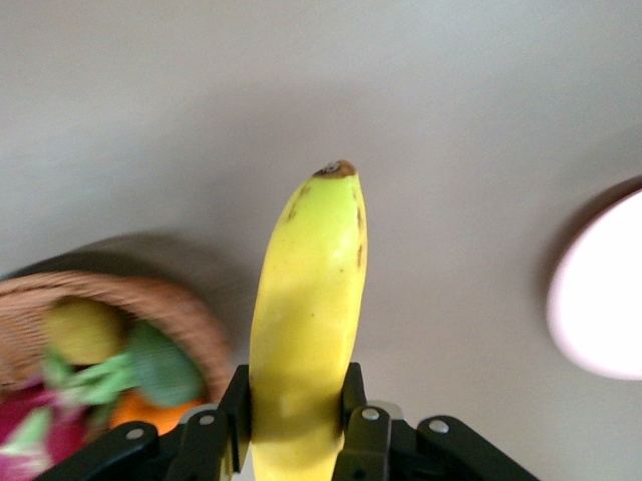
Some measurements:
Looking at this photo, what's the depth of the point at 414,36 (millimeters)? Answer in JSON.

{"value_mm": 278}

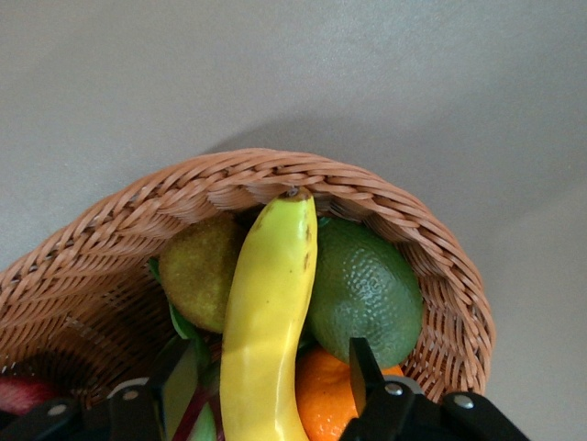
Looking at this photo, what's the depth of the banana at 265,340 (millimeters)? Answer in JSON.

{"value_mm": 155}

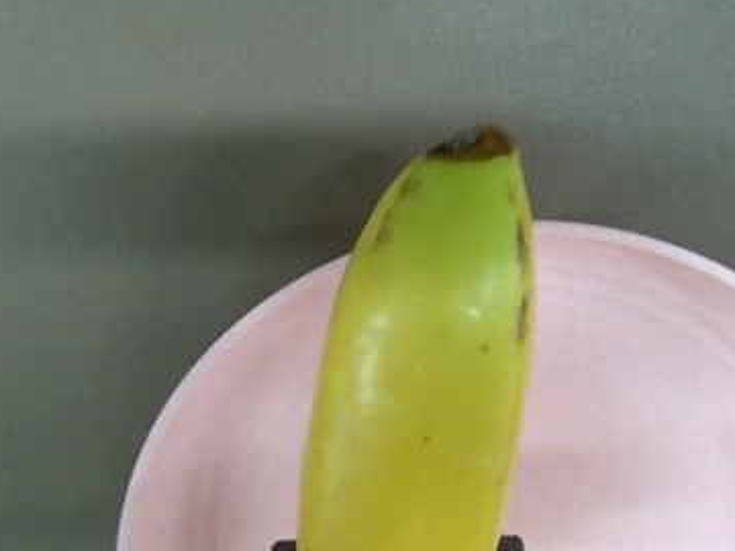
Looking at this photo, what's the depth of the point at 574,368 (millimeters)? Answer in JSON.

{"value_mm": 191}

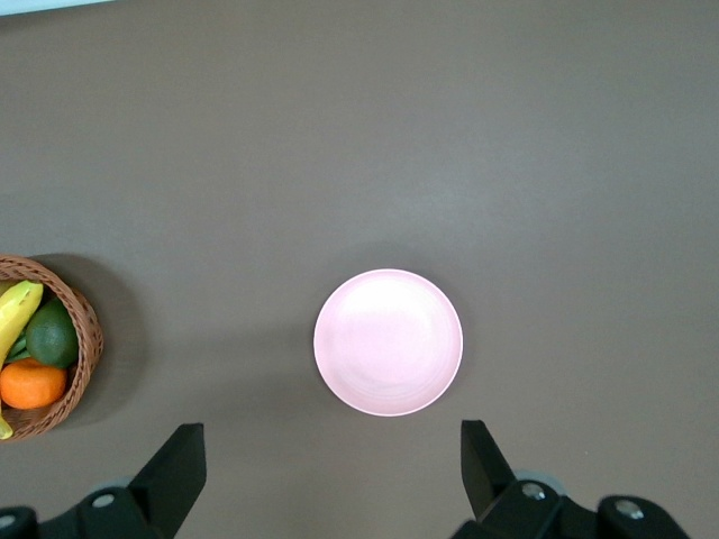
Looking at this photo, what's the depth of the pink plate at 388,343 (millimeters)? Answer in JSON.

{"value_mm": 592}

